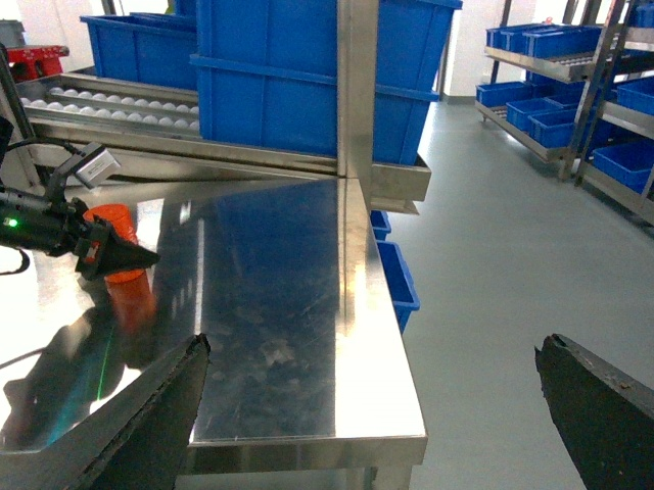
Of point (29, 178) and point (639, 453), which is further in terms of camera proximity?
point (29, 178)

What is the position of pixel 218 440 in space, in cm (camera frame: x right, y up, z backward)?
(-8.6, -14.0, -30.5)

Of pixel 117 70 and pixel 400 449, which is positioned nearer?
pixel 400 449

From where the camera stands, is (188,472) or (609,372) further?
(188,472)

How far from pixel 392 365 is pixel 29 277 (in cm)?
44.8

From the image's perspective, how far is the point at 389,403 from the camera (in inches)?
13.15

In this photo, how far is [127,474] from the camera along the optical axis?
7.2 centimetres

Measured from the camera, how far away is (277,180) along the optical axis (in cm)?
78.0

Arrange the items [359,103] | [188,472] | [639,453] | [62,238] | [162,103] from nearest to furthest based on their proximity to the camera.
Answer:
[639,453] → [188,472] → [62,238] → [359,103] → [162,103]

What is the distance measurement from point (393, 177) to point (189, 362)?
789 millimetres

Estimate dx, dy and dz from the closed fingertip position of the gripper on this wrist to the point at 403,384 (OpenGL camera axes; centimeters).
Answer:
(5.1, -8.9, -25.0)

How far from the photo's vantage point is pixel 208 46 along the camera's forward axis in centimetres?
75.6

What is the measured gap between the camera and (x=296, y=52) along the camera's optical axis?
2.492ft

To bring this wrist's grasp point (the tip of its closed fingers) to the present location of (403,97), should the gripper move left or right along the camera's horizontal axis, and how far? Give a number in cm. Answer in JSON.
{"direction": "right", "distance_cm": 12.6}

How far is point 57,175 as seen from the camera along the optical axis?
0.413 meters

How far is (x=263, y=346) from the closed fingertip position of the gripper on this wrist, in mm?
307

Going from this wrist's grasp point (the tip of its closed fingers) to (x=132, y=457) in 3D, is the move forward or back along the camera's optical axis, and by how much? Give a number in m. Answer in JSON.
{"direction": "back", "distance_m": 0.028}

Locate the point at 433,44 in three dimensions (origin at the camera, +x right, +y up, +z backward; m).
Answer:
(0.184, 0.386, -0.745)

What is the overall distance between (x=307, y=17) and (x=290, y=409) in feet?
2.238

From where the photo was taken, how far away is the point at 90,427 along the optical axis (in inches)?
2.81

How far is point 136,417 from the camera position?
0.074 meters

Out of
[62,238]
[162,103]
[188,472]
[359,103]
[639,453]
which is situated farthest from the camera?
[162,103]

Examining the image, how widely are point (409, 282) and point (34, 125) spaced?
3.153 feet

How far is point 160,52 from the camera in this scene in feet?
3.806

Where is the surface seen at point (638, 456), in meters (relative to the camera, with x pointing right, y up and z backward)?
(0.052, -0.035, -0.070)

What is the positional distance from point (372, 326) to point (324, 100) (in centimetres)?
53.9

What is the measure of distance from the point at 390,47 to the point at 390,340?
586mm
